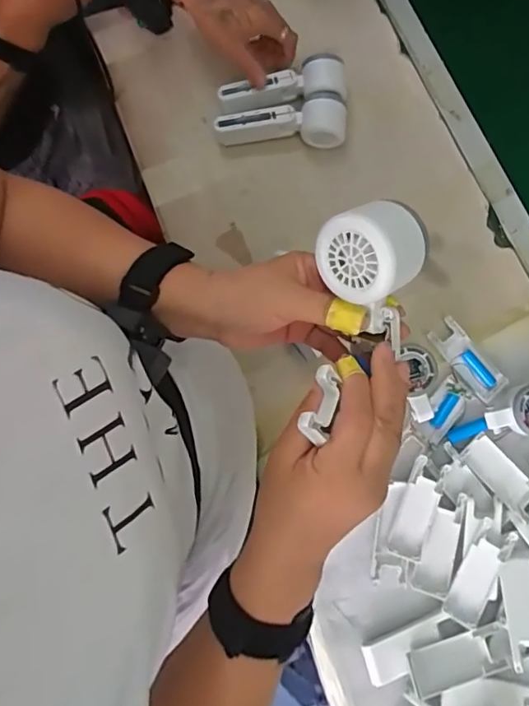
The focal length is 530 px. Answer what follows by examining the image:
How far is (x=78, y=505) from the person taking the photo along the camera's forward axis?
274 mm

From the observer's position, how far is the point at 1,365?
0.26 meters

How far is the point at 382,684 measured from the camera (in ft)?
1.96

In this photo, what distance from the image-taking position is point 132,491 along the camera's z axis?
0.29 m

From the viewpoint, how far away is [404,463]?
614mm

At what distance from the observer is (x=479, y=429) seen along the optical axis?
1.993 feet

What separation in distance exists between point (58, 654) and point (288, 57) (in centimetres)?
62.5

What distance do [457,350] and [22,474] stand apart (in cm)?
49.3

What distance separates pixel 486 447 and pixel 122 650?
1.498 feet

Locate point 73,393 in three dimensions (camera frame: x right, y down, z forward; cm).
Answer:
(-8.6, 1.3, 27.9)

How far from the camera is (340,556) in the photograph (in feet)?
2.04

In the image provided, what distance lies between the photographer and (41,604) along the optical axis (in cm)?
25.7

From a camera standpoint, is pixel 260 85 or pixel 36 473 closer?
pixel 36 473

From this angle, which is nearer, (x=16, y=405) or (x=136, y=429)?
(x=16, y=405)

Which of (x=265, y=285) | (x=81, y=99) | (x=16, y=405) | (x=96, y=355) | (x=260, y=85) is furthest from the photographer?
(x=81, y=99)

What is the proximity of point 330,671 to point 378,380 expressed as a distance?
0.41 m

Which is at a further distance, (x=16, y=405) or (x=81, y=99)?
(x=81, y=99)

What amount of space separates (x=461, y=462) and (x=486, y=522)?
0.207 ft

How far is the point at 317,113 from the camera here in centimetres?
61.0

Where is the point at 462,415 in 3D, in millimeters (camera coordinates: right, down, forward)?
(236, 64, 613)

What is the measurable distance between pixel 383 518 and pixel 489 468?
13.2 cm

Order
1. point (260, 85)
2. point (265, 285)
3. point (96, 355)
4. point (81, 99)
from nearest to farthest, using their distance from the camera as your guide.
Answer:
point (96, 355) → point (265, 285) → point (260, 85) → point (81, 99)

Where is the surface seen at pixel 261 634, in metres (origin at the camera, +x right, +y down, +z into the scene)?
(0.005, 0.161, 0.369)
